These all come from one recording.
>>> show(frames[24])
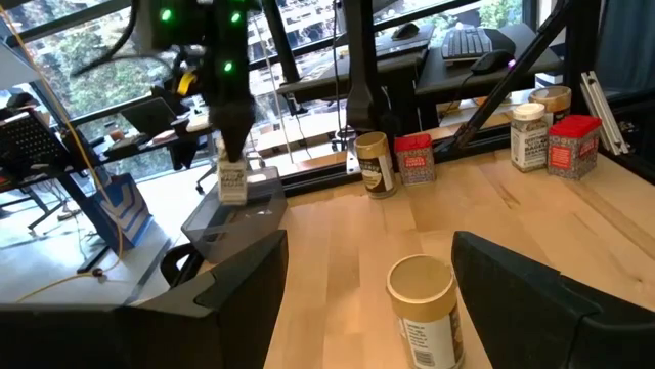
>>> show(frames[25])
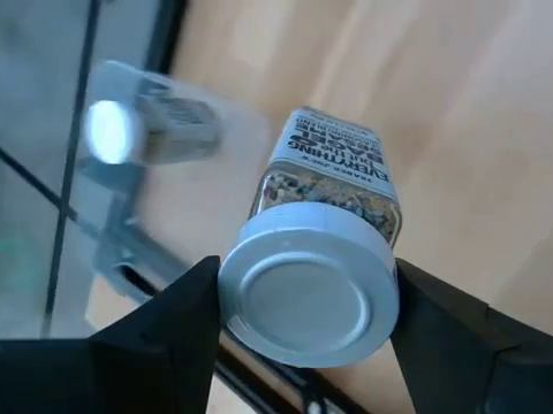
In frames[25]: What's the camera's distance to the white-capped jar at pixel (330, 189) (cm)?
10
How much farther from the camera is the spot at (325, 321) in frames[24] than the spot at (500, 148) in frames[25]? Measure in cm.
16
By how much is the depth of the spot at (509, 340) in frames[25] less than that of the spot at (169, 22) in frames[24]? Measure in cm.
30
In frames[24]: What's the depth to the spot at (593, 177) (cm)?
50
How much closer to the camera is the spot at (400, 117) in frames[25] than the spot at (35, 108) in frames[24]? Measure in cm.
157
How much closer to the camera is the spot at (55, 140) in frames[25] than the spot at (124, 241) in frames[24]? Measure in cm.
73
